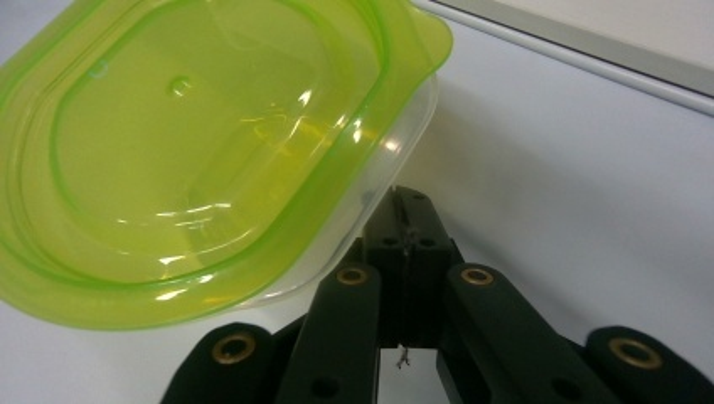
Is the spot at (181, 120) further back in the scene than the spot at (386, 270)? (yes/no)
Yes.

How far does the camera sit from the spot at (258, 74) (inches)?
6.4 inches.

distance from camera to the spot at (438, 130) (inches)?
5.3 inches.

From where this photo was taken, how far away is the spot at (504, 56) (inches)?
5.6 inches.

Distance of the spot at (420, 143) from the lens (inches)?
5.0 inches.

